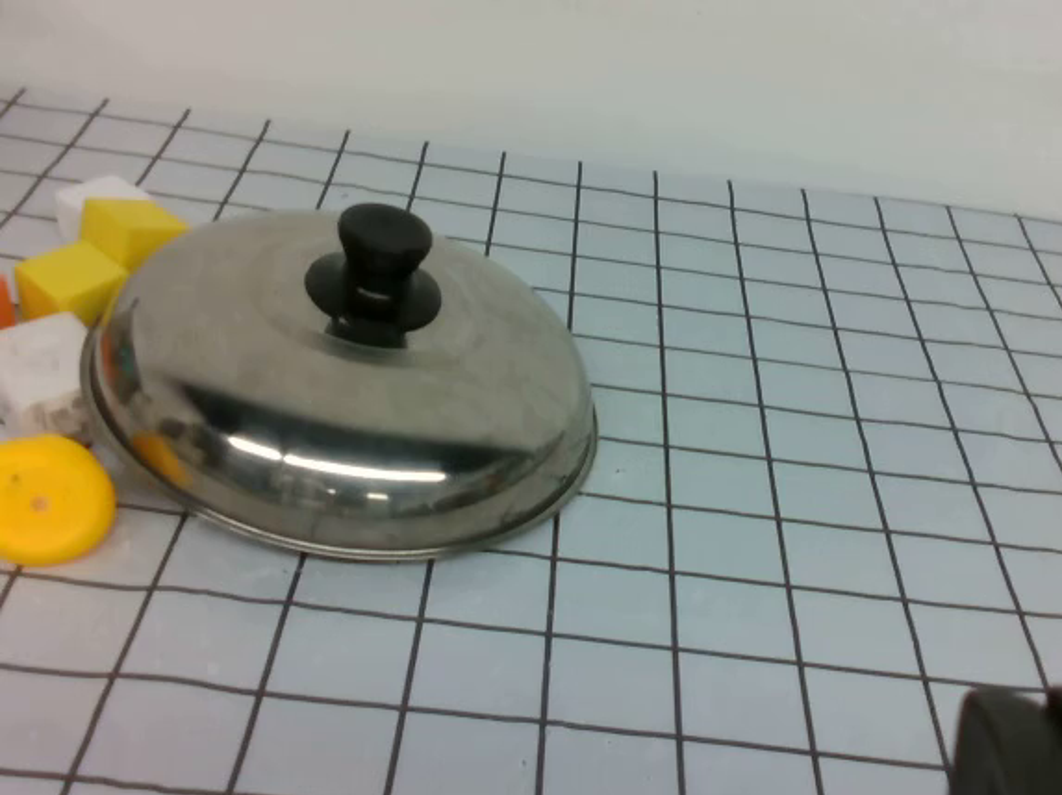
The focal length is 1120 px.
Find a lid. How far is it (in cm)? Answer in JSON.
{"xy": [343, 382], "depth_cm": 43.2}
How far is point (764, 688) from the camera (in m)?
0.428
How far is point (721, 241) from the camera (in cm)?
68.0
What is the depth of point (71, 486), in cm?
41.4
